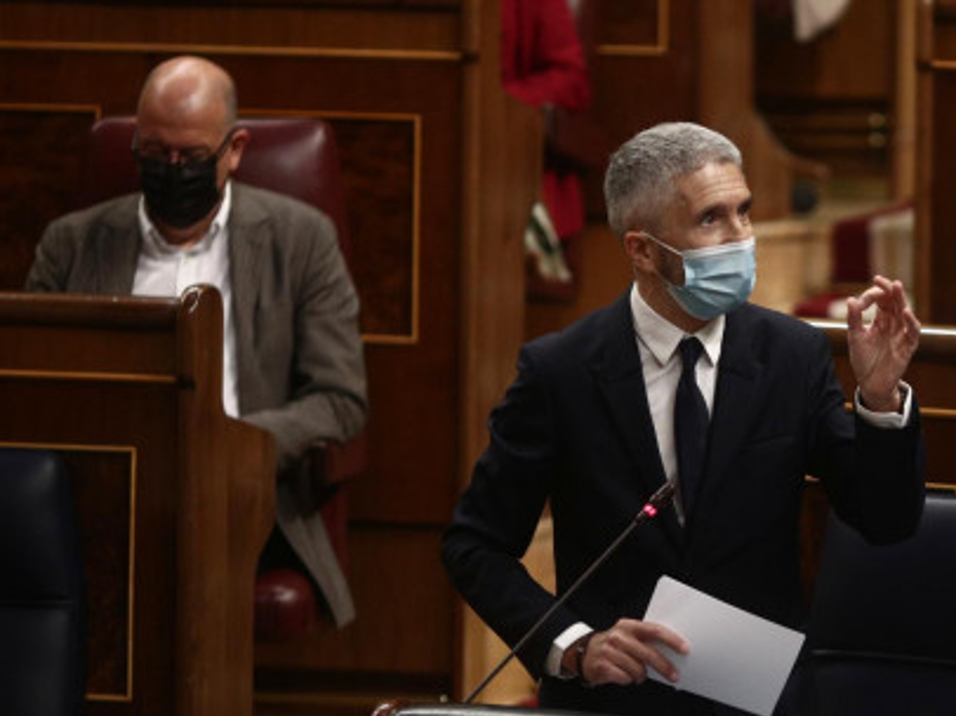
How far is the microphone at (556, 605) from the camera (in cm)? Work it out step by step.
Edge pixels: (673, 484), (469, 703)
Physical size parallel to the image plane ≈ 34.6 cm
Size in pixels = √((673 − 469)² + (703 − 484)²) = 299 px
Focal length ≈ 9660 px
Distance = focal length × physical size / size in pixels = 9660 × 34.6 / 299 = 1117.8 cm
